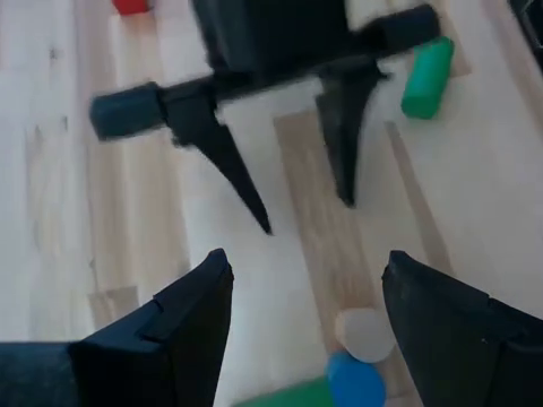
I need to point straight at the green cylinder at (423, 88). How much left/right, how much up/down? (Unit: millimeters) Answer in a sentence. In the wrist camera view, aligning the jaws with the green cylinder at (423, 88) takes a move of 106 mm right and 45 mm up.
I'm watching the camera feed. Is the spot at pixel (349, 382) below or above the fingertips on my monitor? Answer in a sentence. In the shot, the spot at pixel (349, 382) is below the fingertips.
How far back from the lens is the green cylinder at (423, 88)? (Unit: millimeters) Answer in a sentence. The camera's distance to the green cylinder at (423, 88) comes out to 281 mm.
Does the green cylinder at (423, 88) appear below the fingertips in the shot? No.
